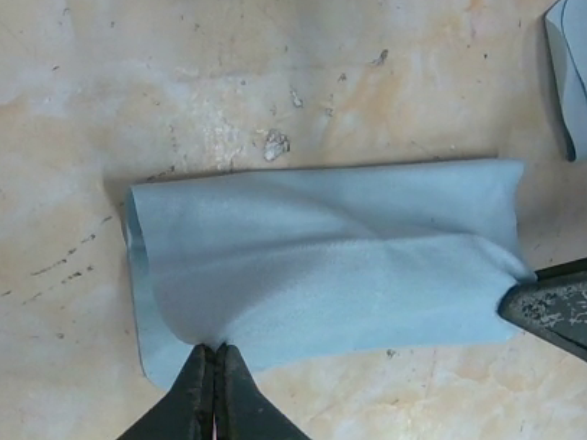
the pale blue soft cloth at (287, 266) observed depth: 15 centimeters
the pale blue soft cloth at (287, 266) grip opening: 6 centimeters
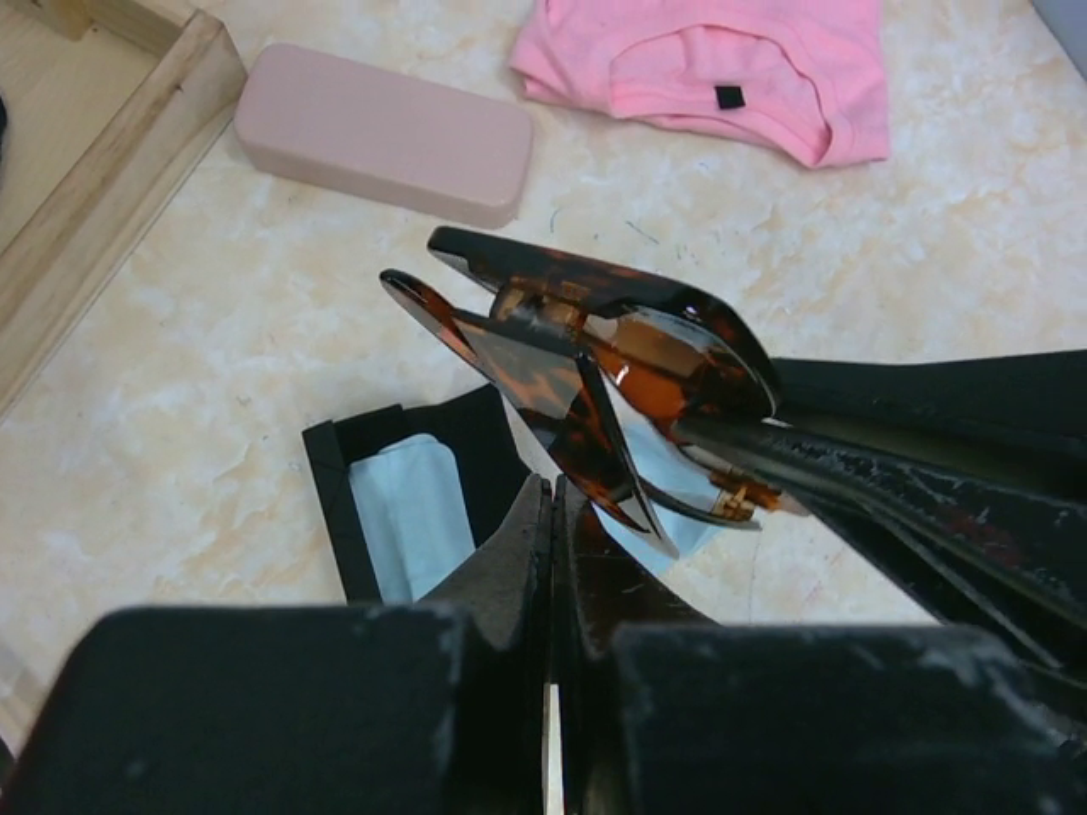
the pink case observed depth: 37 centimeters
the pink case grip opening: 7 centimeters
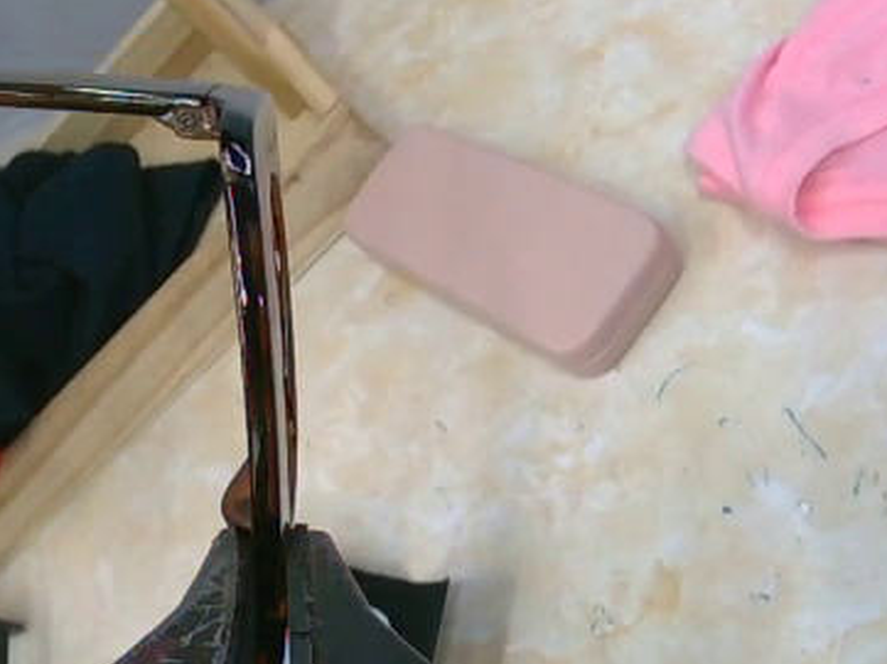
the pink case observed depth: 41 centimeters
